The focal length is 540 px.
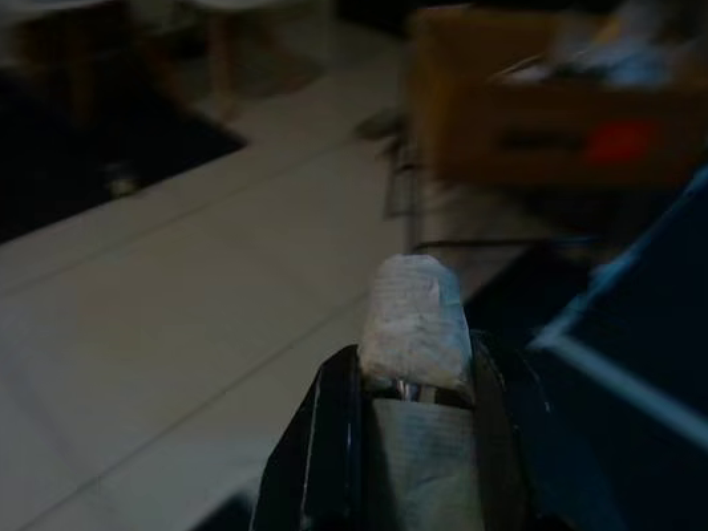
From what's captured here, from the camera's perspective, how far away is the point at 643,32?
0.955 m

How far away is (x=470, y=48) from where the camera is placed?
1.017m

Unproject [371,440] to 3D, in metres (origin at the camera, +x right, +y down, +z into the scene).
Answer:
(0.003, 0.027, 0.084)

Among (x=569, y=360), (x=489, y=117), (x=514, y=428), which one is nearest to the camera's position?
(x=514, y=428)

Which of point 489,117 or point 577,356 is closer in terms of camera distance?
point 489,117

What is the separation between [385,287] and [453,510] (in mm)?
43

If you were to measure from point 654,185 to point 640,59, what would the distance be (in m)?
0.209

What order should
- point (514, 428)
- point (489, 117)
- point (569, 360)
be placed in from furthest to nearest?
point (569, 360) → point (489, 117) → point (514, 428)

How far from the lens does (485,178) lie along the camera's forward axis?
879 mm

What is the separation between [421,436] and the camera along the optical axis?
85 mm

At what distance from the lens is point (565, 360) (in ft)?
3.509

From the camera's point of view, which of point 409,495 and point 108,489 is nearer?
point 409,495

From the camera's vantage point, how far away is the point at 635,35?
3.139 feet

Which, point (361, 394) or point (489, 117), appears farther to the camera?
point (489, 117)

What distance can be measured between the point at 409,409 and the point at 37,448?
42.00 inches

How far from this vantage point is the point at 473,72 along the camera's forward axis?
1.040 metres

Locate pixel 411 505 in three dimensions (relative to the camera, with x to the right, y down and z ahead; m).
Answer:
(0.009, 0.036, 0.079)

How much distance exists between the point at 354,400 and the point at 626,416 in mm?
1048

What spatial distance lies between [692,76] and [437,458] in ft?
3.341

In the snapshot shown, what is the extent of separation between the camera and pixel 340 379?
88 millimetres

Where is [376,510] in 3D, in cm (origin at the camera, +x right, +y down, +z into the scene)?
(0.3, 3.6, 7.9)

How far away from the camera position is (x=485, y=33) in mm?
1004

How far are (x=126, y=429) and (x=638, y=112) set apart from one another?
1.010 m
